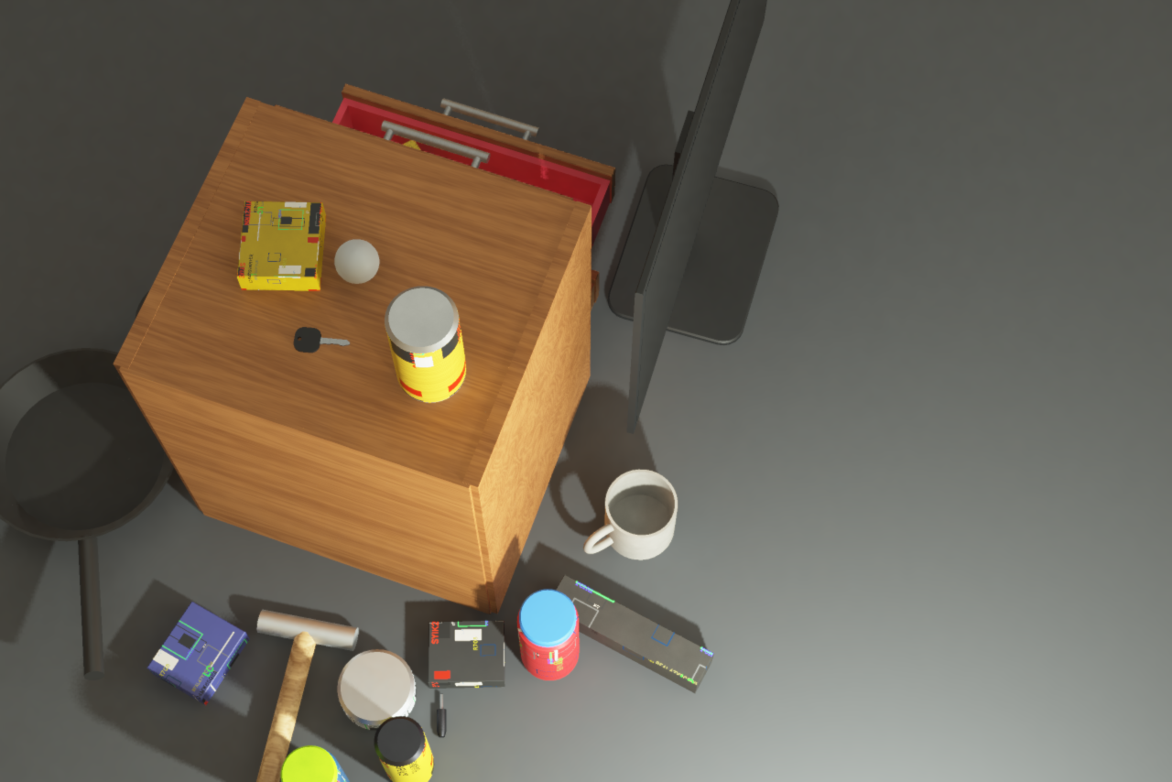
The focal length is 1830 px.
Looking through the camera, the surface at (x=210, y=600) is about 6.8 feet away.
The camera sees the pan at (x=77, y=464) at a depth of 7.0 feet.
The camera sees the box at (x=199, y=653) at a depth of 6.7 feet.
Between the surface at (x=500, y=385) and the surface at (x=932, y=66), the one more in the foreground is the surface at (x=500, y=385).
